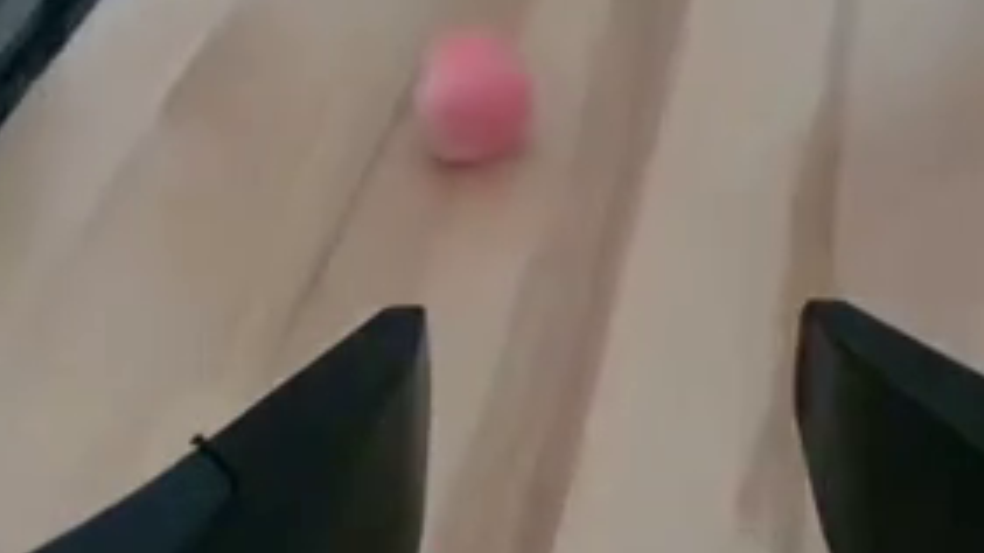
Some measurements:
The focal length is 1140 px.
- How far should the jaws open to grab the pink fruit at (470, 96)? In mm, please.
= 31
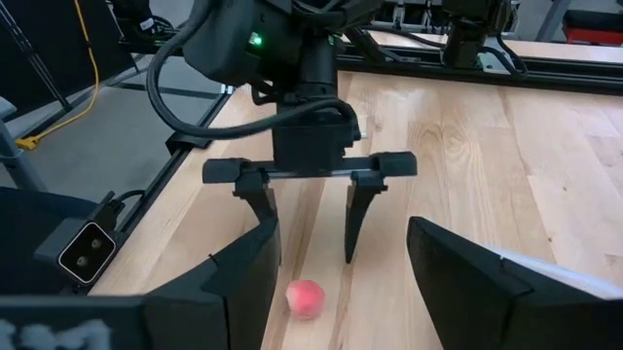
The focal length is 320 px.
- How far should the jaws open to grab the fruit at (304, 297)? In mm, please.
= 33
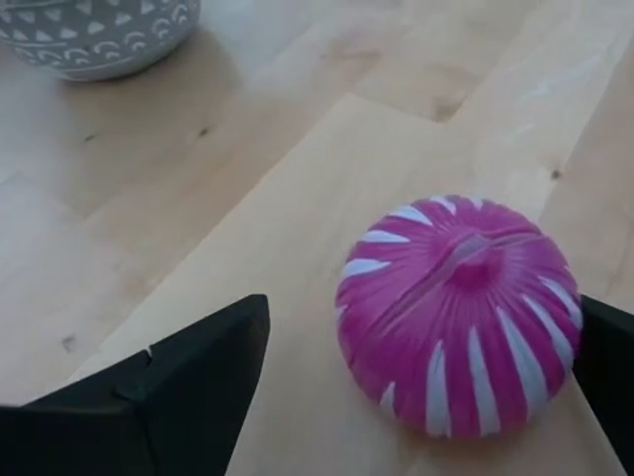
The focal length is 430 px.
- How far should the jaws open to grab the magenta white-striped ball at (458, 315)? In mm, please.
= 50
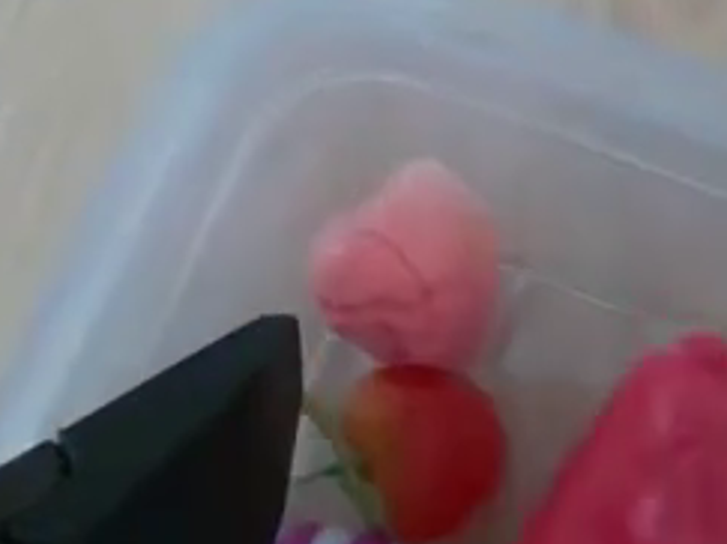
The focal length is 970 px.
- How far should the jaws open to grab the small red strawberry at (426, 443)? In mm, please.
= 23
